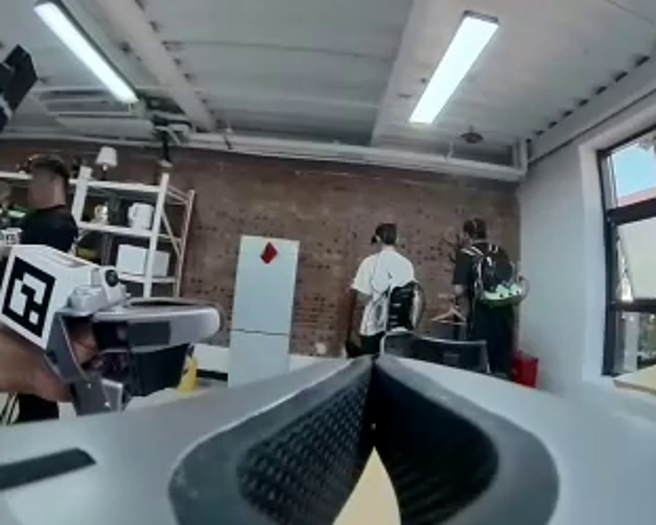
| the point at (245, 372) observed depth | 290.8 centimeters |
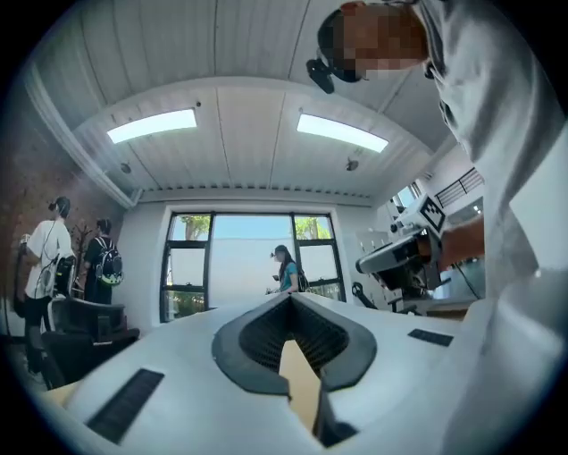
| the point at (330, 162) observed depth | 209.7 centimeters |
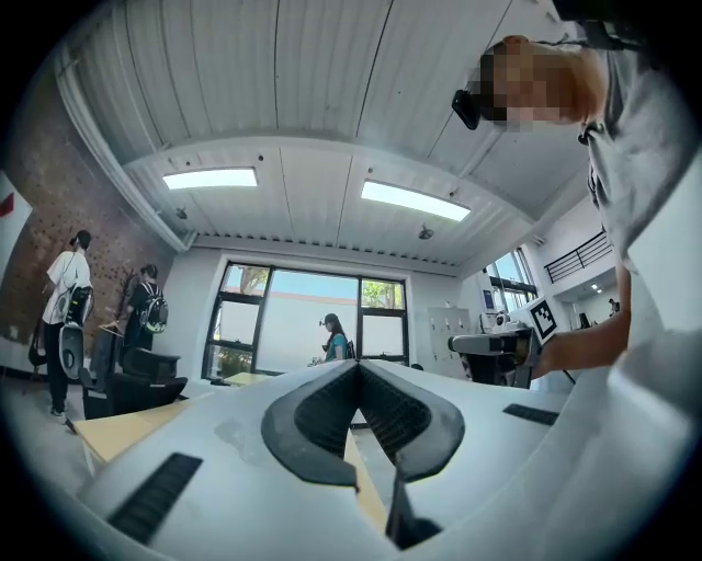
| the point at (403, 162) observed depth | 127.0 centimeters |
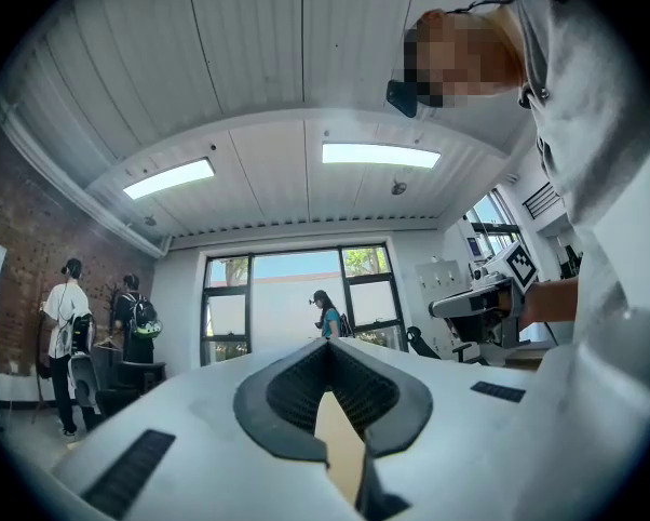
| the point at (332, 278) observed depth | 297.1 centimeters |
